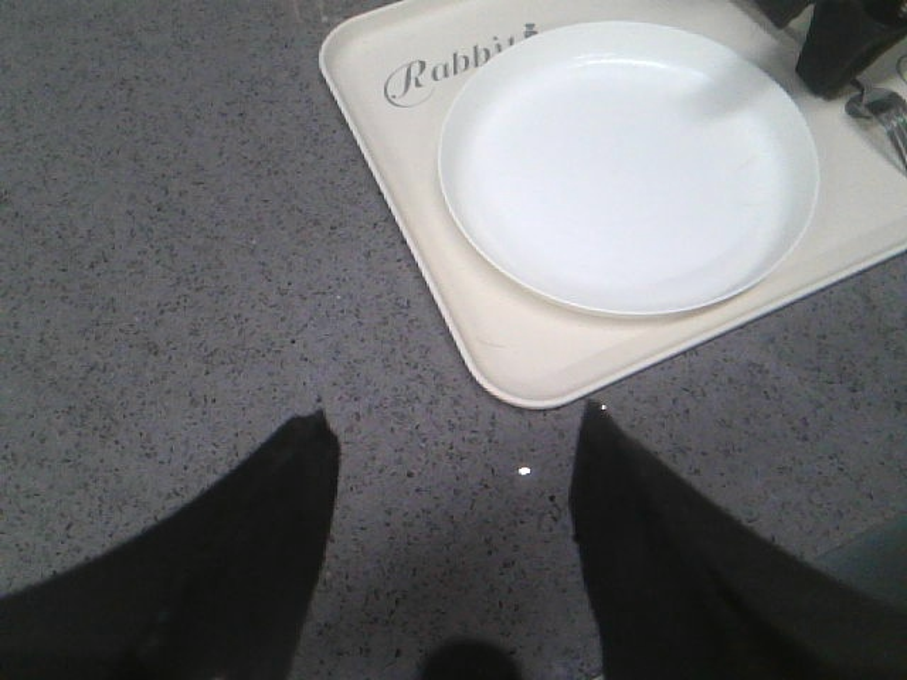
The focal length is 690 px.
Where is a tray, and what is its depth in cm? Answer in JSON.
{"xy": [398, 63], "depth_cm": 41.0}
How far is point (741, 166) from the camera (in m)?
0.358
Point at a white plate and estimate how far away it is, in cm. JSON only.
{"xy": [628, 169], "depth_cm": 36.1}
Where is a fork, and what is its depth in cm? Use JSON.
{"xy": [883, 105], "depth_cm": 37.2}
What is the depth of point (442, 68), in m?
0.405
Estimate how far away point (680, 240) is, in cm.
33.9
